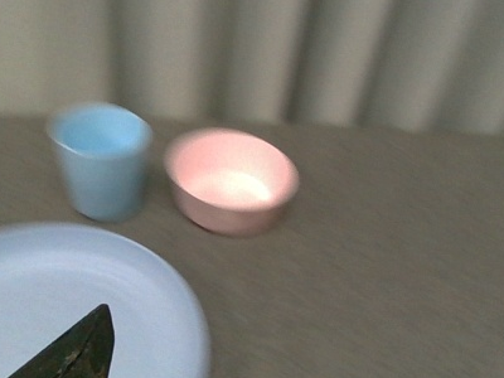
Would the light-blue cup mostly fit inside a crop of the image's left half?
Yes.
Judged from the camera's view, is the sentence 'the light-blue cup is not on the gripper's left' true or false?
False.
